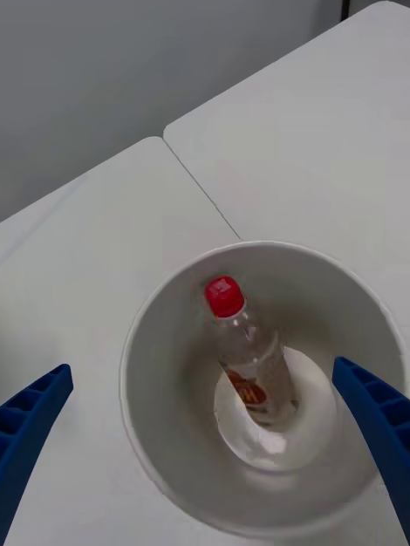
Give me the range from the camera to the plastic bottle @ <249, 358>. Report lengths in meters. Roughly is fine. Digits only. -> 0.30
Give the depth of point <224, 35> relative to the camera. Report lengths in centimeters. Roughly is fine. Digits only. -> 112
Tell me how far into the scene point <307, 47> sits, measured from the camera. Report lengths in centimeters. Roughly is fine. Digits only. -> 78
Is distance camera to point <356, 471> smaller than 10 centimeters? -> No.
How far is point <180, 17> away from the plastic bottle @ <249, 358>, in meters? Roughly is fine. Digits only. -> 1.13
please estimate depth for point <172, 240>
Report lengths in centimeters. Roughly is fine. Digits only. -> 60
